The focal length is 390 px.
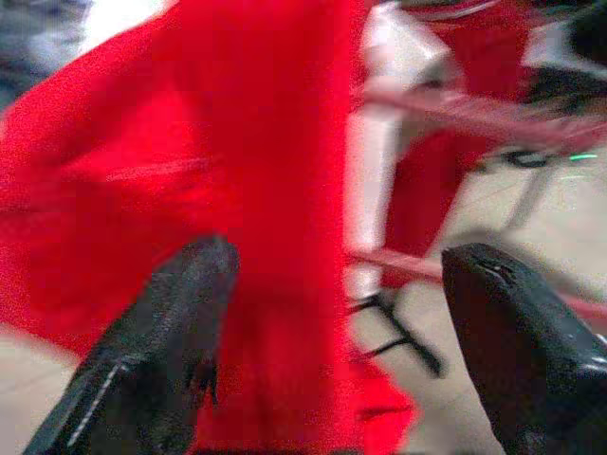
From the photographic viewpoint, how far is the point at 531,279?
7.5cm

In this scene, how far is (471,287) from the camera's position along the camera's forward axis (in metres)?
0.084

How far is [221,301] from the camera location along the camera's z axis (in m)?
0.087

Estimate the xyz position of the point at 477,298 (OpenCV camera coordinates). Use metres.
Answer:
(0.036, 0.015, 0.081)

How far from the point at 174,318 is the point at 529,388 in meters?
0.061

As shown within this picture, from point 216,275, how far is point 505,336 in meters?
0.059

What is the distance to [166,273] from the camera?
0.076 m

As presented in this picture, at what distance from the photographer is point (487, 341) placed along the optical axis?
0.077m

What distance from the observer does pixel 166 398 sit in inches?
2.47

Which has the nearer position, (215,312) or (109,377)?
(109,377)

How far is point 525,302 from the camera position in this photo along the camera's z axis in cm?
6.9

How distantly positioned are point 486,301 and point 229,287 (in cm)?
5.7

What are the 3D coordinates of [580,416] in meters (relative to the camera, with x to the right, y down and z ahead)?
(0.042, 0.029, 0.059)

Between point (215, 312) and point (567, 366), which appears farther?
point (215, 312)

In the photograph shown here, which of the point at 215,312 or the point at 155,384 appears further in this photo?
the point at 215,312

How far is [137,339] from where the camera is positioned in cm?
6.1

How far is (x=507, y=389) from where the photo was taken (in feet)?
0.231

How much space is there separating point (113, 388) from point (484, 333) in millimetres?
69

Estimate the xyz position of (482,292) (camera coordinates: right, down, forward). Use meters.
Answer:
(0.036, 0.013, 0.079)
